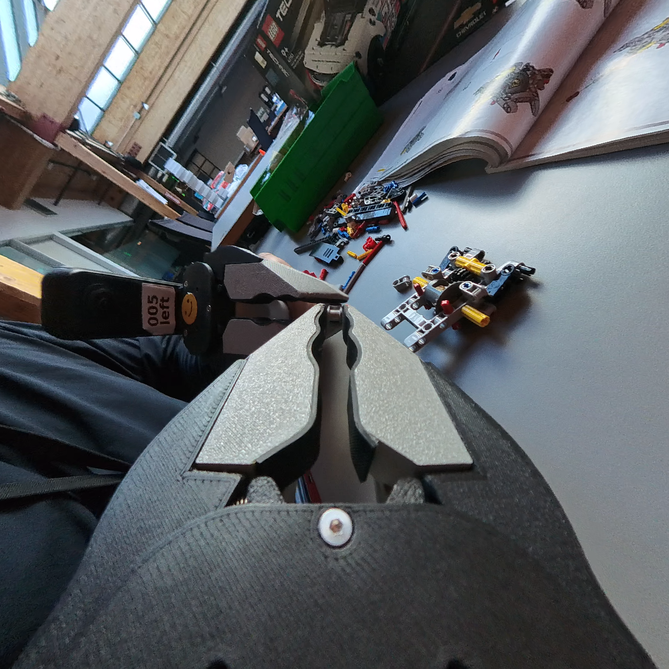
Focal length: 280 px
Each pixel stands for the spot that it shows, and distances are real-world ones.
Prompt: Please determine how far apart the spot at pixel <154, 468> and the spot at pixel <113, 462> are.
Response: 27.0 cm

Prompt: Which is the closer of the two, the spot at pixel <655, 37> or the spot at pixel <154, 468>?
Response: the spot at pixel <154, 468>

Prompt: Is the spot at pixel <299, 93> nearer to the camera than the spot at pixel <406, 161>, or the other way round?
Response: the spot at pixel <406, 161>

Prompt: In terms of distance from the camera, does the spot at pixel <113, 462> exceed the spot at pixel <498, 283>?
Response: yes

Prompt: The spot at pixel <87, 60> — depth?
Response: 353.6 cm

